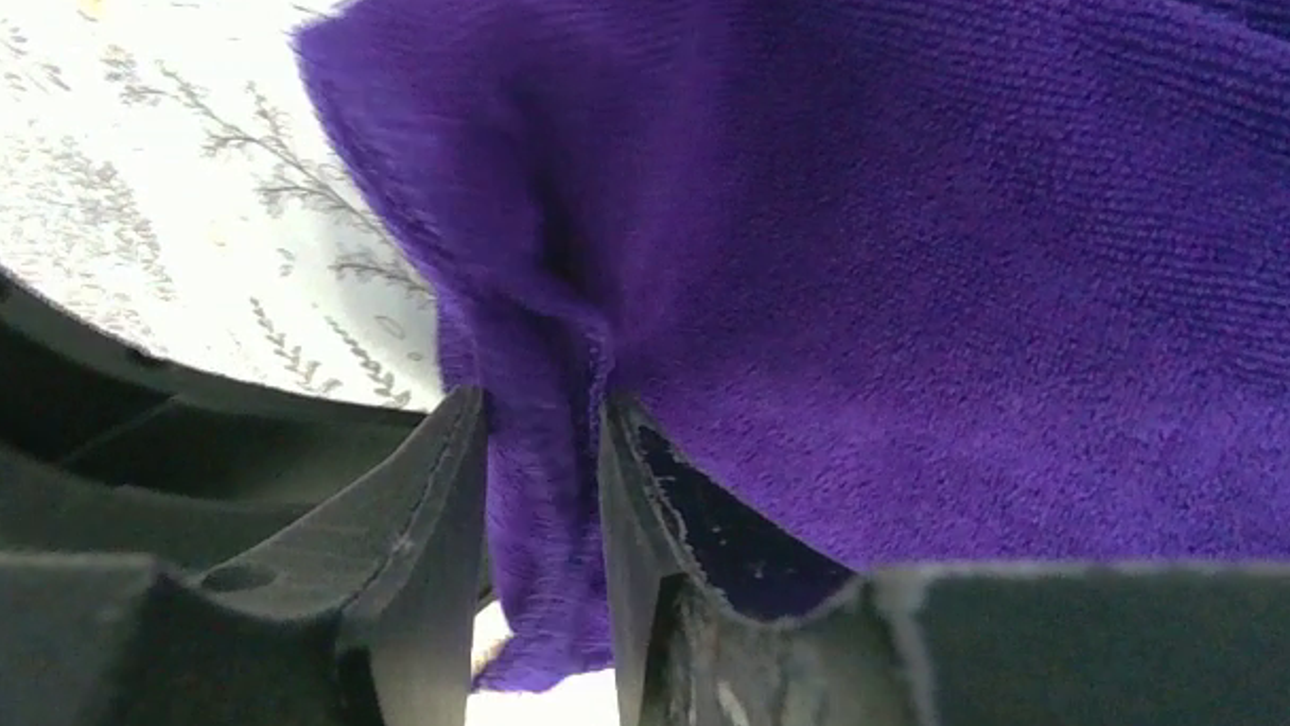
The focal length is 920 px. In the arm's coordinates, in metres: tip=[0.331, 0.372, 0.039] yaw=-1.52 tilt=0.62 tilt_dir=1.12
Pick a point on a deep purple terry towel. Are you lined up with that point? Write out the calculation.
Deep purple terry towel: at (947, 196)
Going straight down, the gripper lands at: (541, 400)
Error right in the image: about 0.048 m
Error up in the image: about 0.040 m
Image right, in the arm's axes = (cos(yaw), sin(yaw)) = (cos(-1.52), sin(-1.52)) = (0.051, -0.999)
Image up, in the arm's axes = (-sin(yaw), cos(yaw)) = (0.999, 0.051)
Move = error right * image right + error up * image up = 0.048 * (0.051, -0.999) + 0.040 * (0.999, 0.051) = (0.042, -0.046) m
New position = tip + move = (0.331, 0.372) + (0.042, -0.046) = (0.373, 0.326) m
Distance to move = sqrt(0.042^2 + (-0.046)^2) = 0.062 m
Lined up (within 0.02 m)? 0.062 >= 0.02, so no
